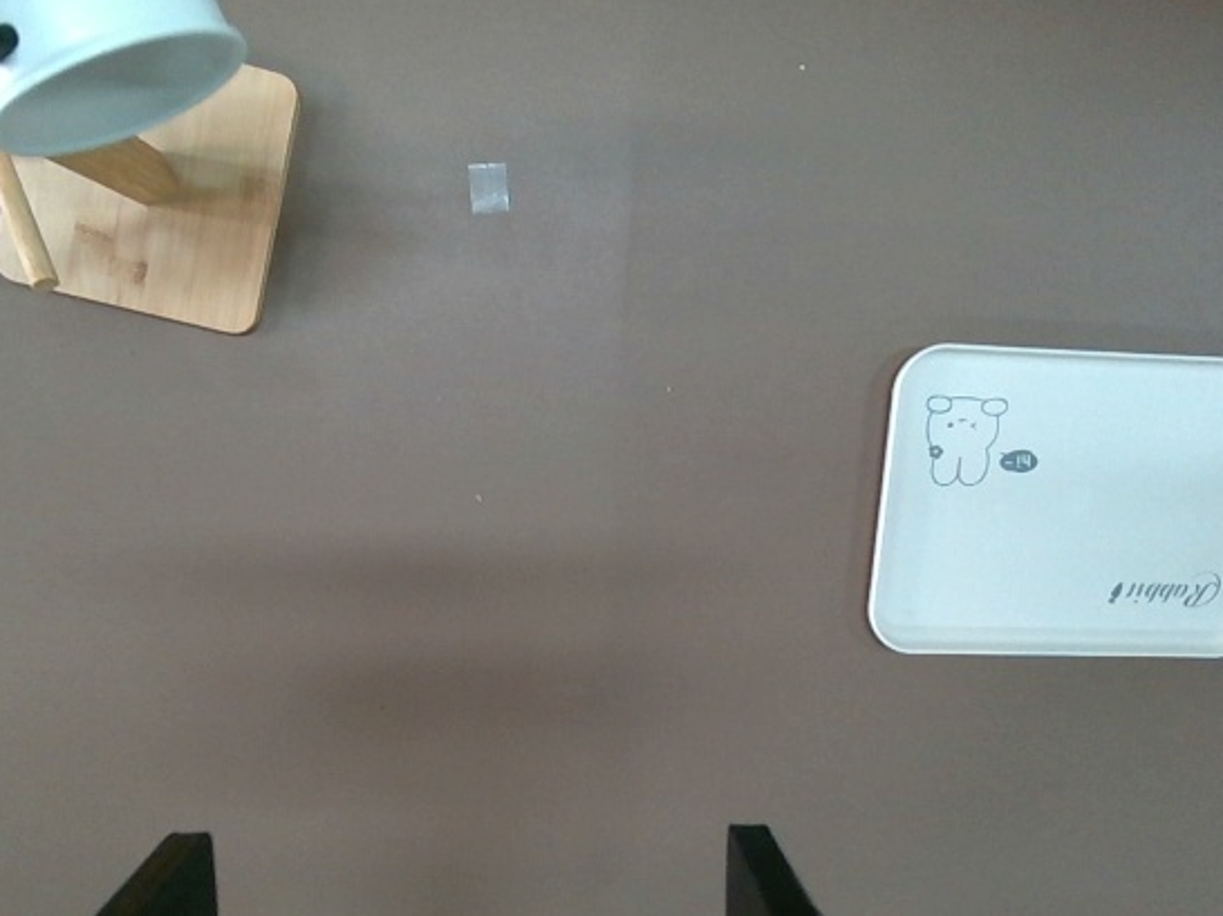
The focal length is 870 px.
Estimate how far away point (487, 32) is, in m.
0.535
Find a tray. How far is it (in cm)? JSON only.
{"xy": [1058, 511], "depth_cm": 61.8}
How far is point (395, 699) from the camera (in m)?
0.608
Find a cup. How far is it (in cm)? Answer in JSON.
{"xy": [72, 61], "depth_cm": 26.7}
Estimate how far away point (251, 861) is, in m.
0.622
